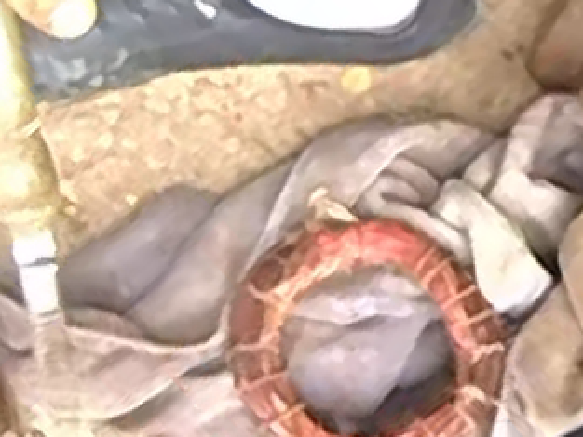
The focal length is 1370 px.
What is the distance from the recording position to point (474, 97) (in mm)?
636

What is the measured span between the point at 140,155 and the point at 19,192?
0.207 meters

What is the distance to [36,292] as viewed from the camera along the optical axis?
438 millimetres

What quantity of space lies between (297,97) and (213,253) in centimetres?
9.3

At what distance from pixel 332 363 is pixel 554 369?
8.8 centimetres

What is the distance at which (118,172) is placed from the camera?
0.610m

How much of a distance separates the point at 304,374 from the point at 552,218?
0.395 ft

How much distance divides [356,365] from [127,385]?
0.309 feet

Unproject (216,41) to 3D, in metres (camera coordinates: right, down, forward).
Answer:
(-0.030, -0.072, 0.555)

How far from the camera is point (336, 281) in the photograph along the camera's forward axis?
1.876 ft

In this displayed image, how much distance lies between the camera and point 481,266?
1.846 feet

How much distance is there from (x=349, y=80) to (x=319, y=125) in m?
0.027

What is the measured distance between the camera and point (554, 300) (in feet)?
1.815

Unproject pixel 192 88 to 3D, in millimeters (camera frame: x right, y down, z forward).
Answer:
(-45, -59, 619)

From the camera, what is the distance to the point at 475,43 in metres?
0.638

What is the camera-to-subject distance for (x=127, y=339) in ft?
1.770

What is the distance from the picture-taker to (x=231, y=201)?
577 mm

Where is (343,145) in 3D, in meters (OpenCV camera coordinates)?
(0.022, -0.031, 0.579)
